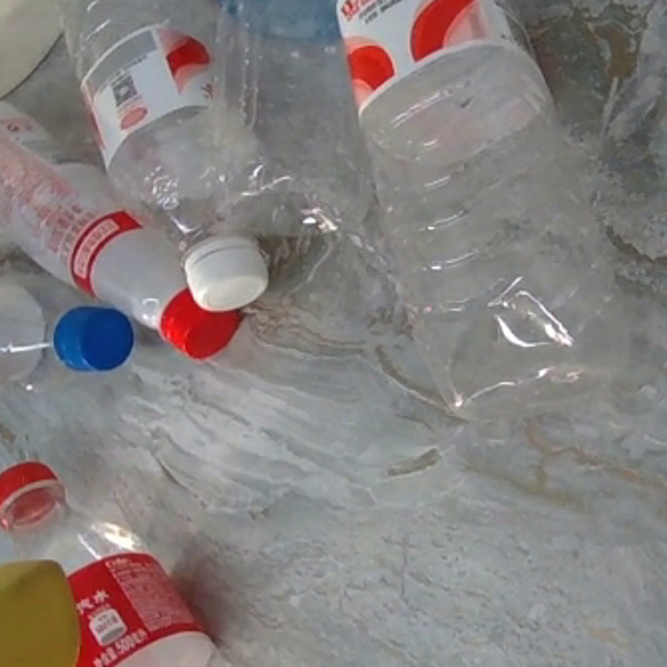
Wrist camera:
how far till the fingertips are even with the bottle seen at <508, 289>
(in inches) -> 5.4 in
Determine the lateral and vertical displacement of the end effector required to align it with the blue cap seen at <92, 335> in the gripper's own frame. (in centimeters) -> 16.2 cm left / 9.1 cm down
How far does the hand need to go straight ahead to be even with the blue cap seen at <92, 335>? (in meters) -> 0.241 m
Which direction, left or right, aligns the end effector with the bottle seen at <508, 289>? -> Right
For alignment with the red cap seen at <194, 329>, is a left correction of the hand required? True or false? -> True
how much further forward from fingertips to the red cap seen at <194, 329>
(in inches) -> 9.1 in
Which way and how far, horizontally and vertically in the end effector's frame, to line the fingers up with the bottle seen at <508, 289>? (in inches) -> 0.6 in right / 0.9 in down
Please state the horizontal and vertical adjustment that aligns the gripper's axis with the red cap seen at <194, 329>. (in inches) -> 4.4 in left / 3.3 in down
